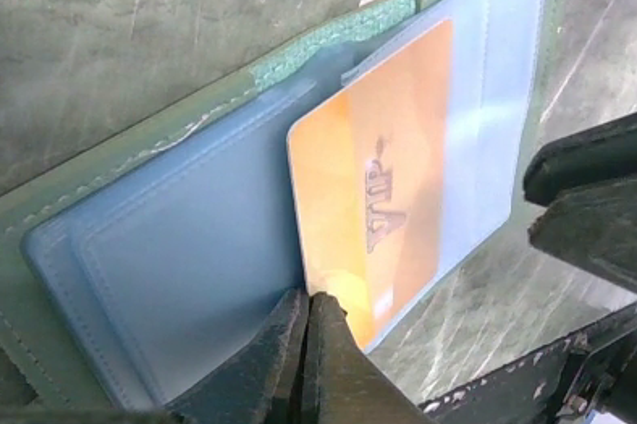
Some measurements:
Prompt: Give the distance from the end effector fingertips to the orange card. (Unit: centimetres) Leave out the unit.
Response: 3.8

